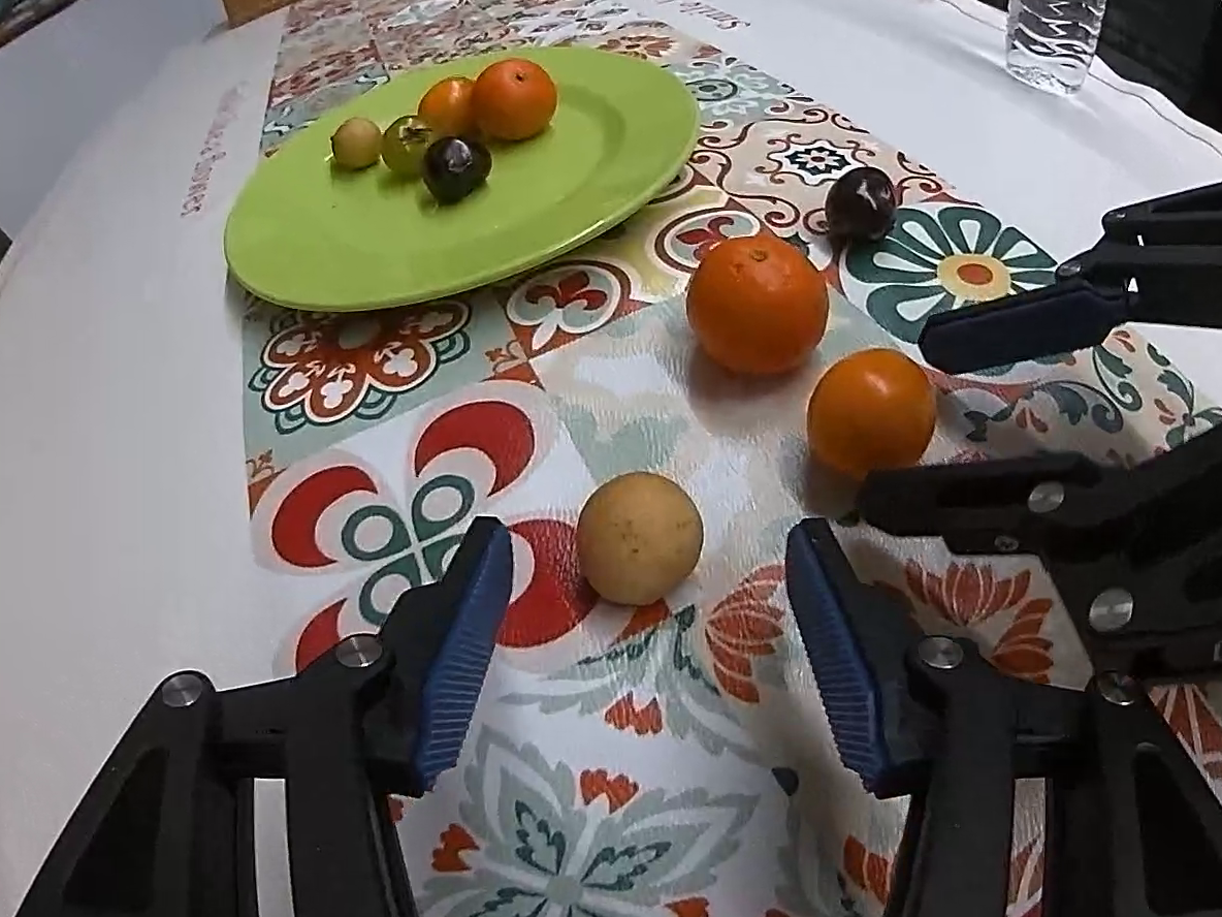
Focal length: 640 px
Could you tell me the width of the tan round fruit at 641,523 in inches? Number only.
Answer:
1.1
I'd like the distance from the camera to the patterned cloth. [inches] Number only.
Answer:
4.1
Find which of the green plate and the tan round fruit at 641,523 lies farther from the camera.
Answer:
green plate
So how far is the tan round fruit at 641,523 from the patterned cloth at 652,825 in inches? Number only.
Answer:
2.6
